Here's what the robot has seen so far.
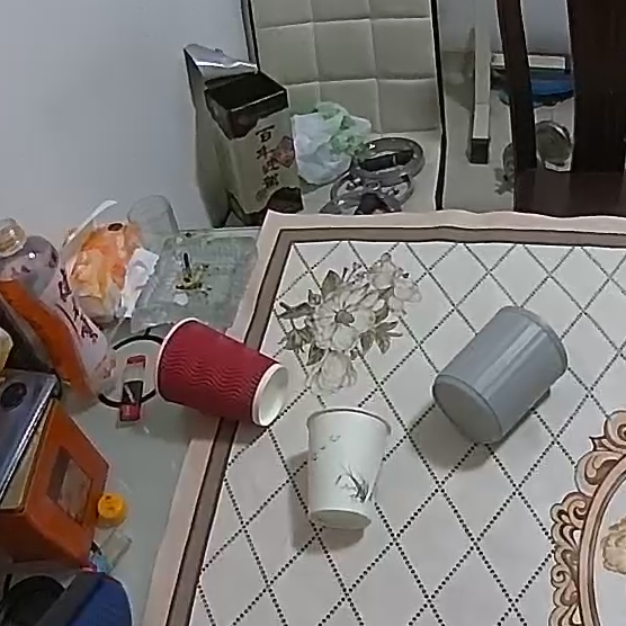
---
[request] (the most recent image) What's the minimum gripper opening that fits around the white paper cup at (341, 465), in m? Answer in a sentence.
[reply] A gripper closing on the white paper cup at (341, 465) needs an opening of about 0.059 meters.
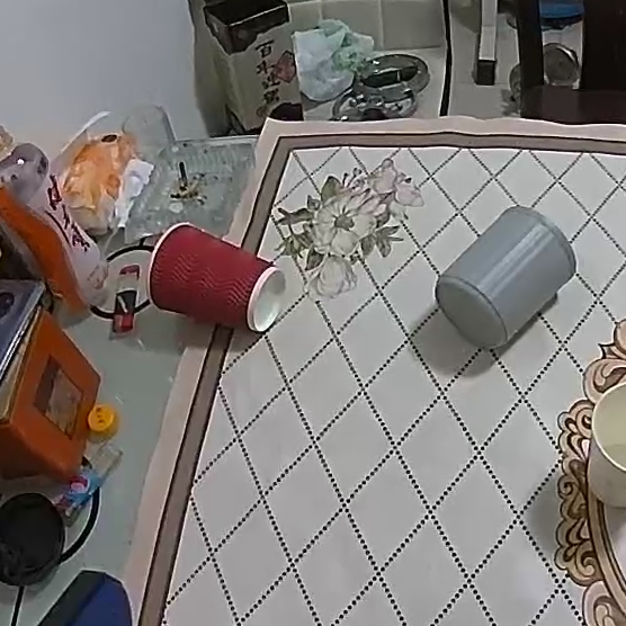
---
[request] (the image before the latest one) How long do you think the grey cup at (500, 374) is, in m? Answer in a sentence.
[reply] The true length of the grey cup at (500, 374), not its pixel size, is 0.124 meters.
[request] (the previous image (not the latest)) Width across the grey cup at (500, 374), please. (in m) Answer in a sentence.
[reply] The span of the grey cup at (500, 374) from edge to edge is 0.083 meters.
